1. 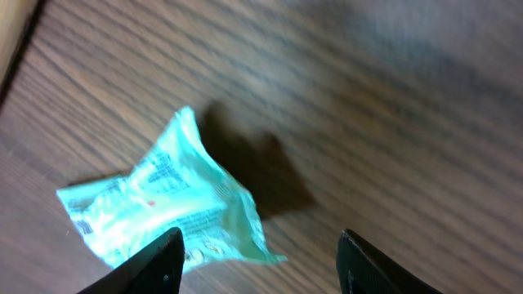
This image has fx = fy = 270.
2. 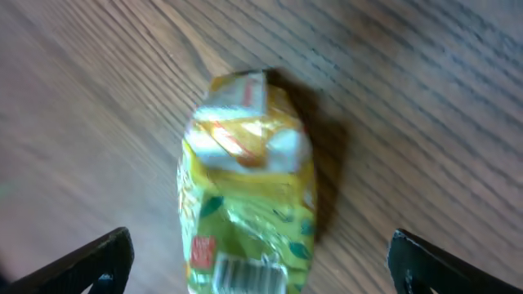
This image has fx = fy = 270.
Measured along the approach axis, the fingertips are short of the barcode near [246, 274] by 0.011 m.
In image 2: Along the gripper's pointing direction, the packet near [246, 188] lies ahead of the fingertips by 0.023 m.
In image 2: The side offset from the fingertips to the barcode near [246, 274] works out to 0.006 m left.
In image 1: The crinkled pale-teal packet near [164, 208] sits 0.060 m from the gripper's fingertips.
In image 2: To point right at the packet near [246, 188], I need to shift 0.005 m left and 0.008 m up.
